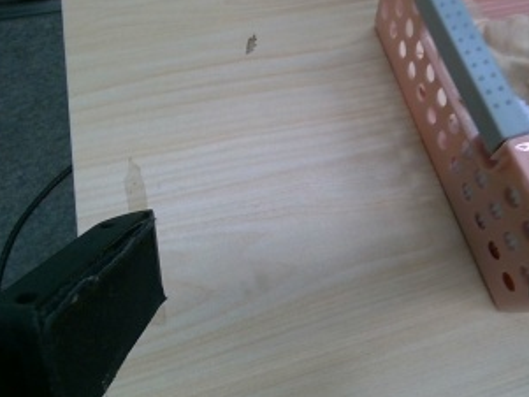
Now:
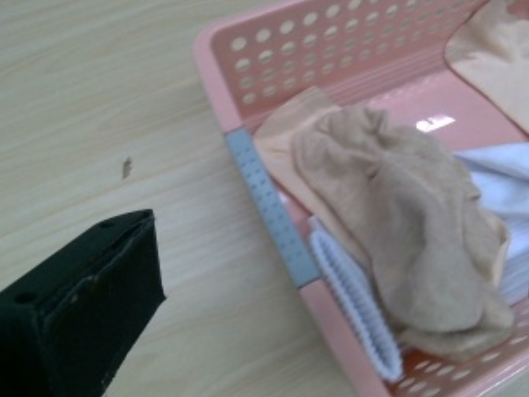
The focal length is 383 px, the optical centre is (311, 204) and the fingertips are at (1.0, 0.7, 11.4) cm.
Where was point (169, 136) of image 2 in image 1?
[300, 21]
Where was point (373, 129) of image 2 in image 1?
out of view
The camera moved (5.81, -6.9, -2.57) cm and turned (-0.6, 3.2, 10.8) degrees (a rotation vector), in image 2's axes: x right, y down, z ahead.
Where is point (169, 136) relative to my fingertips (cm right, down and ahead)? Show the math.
Same point in image 1: (300, 21)
Lens distortion: small
With the camera's turn undone = (300, 21) rotated by (0.6, -3.2, -10.8) degrees = (244, 22)
Shift in y = 22 - 136 = -114 px
Pixels from centre = 22 - 204 = -182 px
Depth = (focal length · move down - pixels from centre · move ahead) / shift = (383 · (-6.9) - (-182) · (-2.57)) / (-114) = (-2642.7 - 467.74) / (-114) = -3110.44 / (-114) = 27.3 cm
Right of the camera = (x - centre x) · depth / focal length = (169 - 311) · 27.3 / 383 = -10.1 cm
Down from the camera = (y - centre y) · depth / focal length = (136 - 204) · 27.3 / 383 = -4.8 cm
Offset = (right, down, depth) - fingertips = (-10.1, -4.8, 27.3) - (1.0, 0.7, 11.4) = (-11.1, -5.5, 15.9) cm
Would the fingertips close on that exact spot? no
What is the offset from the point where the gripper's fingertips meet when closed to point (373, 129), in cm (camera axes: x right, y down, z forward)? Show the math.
Same point in image 1: out of view, so can't triangulate
Depth ≈ 23.8 cm
Right of the camera = (x - centre x) · depth / focal length = (373 - 311) · 23.8 / 383 = 3.9 cm
Down from the camera = (y - centre y) · depth / focal length = (129 - 204) · 23.8 / 383 = -4.7 cm
Offset = (right, down, depth) - fingertips = (3.9, -4.7, 23.8) - (1.0, 0.7, 11.4) = (2.9, -5.4, 12.4) cm
Would the fingertips close on that exact spot? no
